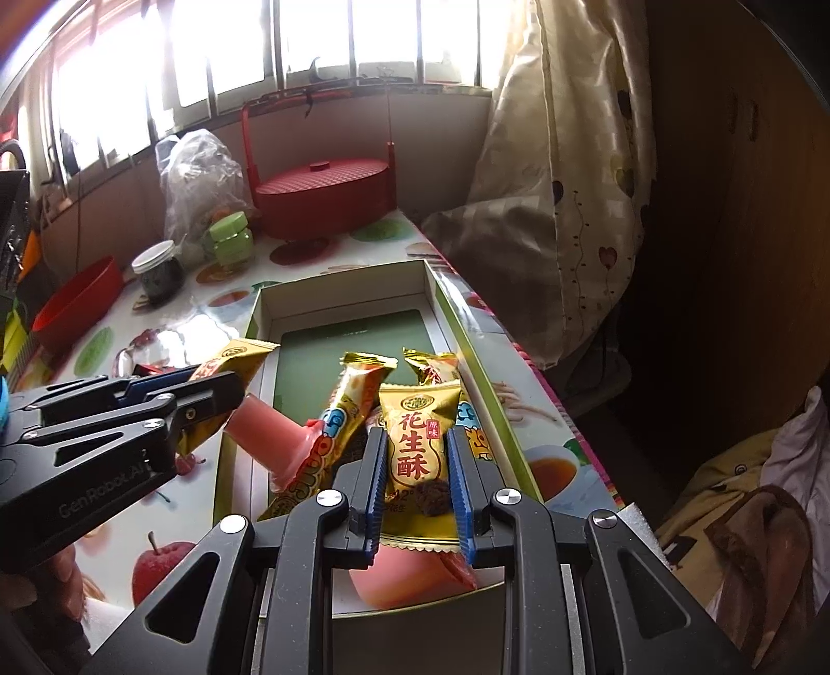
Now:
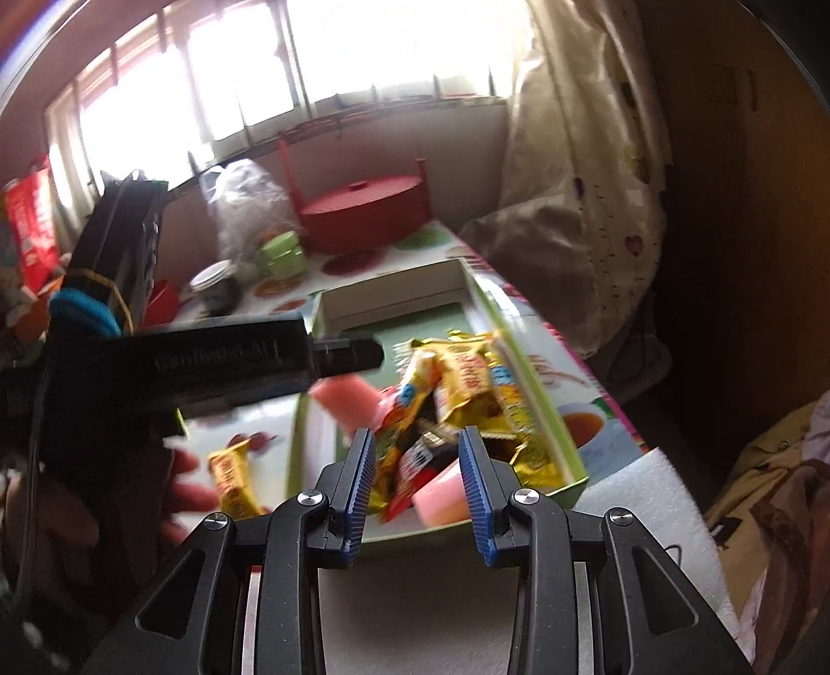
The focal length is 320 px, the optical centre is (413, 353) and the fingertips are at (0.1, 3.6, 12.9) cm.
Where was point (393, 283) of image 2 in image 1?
[348, 281]
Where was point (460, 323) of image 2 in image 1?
[418, 335]
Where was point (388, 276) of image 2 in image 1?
[344, 273]
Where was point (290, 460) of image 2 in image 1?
[215, 491]
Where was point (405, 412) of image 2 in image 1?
[330, 444]
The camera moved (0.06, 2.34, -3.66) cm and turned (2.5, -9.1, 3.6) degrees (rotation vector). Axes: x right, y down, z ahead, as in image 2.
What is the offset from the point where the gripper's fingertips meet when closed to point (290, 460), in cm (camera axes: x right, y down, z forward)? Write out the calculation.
Match in image 1: (215, 491)
Lens distortion: too large to triangulate
Depth by eye ≈ 16.5 cm
Right of the camera ≈ -7.0 cm
Down from the camera ≈ 6.1 cm
From the fingertips = (right, down, depth) - fingertips = (-7.0, 6.1, 16.5) - (0.1, 3.6, 12.9) = (-7.1, 2.5, 3.6) cm
Between the fingers? no
